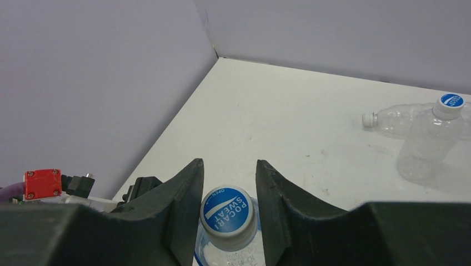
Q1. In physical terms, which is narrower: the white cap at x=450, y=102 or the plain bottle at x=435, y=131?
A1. white cap

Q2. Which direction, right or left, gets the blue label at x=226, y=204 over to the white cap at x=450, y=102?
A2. right

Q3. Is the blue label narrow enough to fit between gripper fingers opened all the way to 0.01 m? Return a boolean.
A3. False

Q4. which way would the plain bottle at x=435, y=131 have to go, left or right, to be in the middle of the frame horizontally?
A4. left

